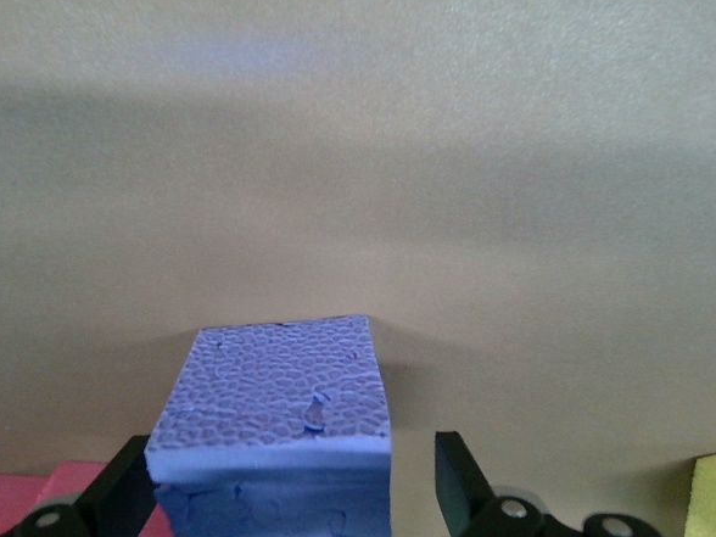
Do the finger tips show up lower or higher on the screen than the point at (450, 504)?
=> In the image, the finger tips appear higher than the point at (450, 504).
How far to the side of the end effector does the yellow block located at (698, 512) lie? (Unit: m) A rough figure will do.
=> Taken left-right from the claw, the yellow block located at (698, 512) is located 0.17 m to the right.
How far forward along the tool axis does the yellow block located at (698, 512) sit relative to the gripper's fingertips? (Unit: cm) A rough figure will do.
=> The axial distance from the jaws to the yellow block located at (698, 512) is 3 cm.
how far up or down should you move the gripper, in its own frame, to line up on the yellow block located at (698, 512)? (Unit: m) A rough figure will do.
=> The up/down move of the end effector in its own frame that lines it up with the yellow block located at (698, 512) is 0.05 m down.
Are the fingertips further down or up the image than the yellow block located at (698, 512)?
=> In the image, the fingertips appear further up.
